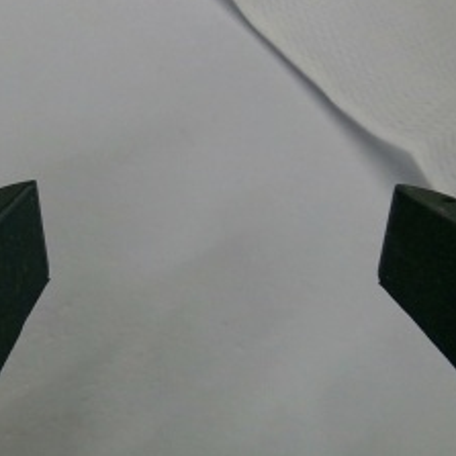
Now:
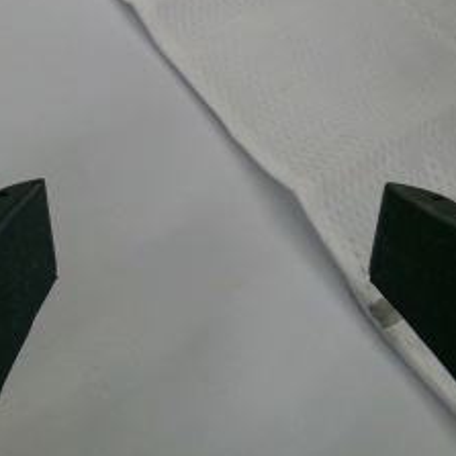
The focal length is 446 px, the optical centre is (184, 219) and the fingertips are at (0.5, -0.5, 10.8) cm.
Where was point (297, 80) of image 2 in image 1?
[388, 53]
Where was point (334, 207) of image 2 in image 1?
[448, 171]
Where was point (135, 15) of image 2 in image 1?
out of view
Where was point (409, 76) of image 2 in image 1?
out of view
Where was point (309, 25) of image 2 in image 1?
[391, 4]
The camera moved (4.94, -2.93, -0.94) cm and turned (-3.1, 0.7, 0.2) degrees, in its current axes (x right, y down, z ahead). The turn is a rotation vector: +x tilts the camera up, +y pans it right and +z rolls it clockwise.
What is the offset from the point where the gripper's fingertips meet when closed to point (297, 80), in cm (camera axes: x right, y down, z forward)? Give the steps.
Match in image 1: (388, 53)
Lens distortion: small
With the camera's turn undone = (388, 53) rotated by (3.1, -0.7, -0.2) degrees = (385, 25)
Parallax in x = 385 - 297 = 88 px
Pixels from centre = 385 - 184 = 201 px
Depth = (focal length * move right - pixels from centre * move ahead) / parallax = (446 * 4.94 - 201 * (-0.94)) / 88 = (2203.24 - (-188.94)) / 88 = 2392.18 / 88 = 27.2 cm
Right of the camera = (x - centre x) * depth / focal length = (297 - 184) * 27.2 / 446 = 6.9 cm
Down from the camera = (y - centre y) * depth / focal length = (80 - 219) * 27.2 / 446 = -8.5 cm
Offset = (right, down, depth) - fingertips = (6.9, -8.5, 27.2) - (0.5, -0.5, 10.8) = (6.4, -8.0, 16.4) cm
Between the fingers? no
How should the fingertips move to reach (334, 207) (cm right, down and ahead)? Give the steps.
Match in image 1: (448, 171)
Lens distortion: small
With the camera's turn undone = (448, 171) rotated by (3.1, -0.7, -0.2) degrees = (442, 146)
Parallax in x = 442 - 334 = 108 px
Pixels from centre = 442 - 184 = 258 px
Depth = (focal length * move right - pixels from centre * move ahead) / parallax = (446 * 4.94 - 258 * (-0.94)) / 108 = (2203.24 - (-242.52)) / 108 = 2445.76 / 108 = 22.6 cm
Right of the camera = (x - centre x) * depth / focal length = (334 - 184) * 22.6 / 446 = 7.6 cm
Down from the camera = (y - centre y) * depth / focal length = (207 - 219) * 22.6 / 446 = -0.6 cm
Offset = (right, down, depth) - fingertips = (7.6, -0.6, 22.6) - (0.5, -0.5, 10.8) = (7.1, -0.1, 11.8) cm
Between the fingers? no
